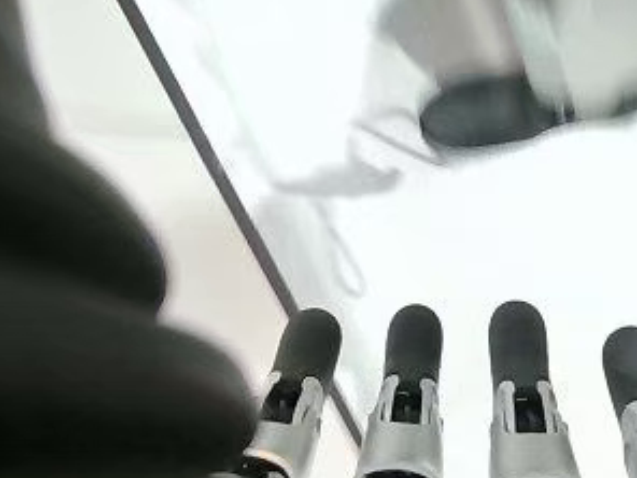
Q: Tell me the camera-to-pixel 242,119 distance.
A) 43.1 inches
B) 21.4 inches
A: B
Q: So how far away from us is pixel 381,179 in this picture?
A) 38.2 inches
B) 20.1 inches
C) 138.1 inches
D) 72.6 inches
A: B
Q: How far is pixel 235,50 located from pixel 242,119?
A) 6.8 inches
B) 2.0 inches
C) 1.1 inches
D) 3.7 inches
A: B
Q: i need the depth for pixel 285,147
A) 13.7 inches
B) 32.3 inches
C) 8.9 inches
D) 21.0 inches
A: D
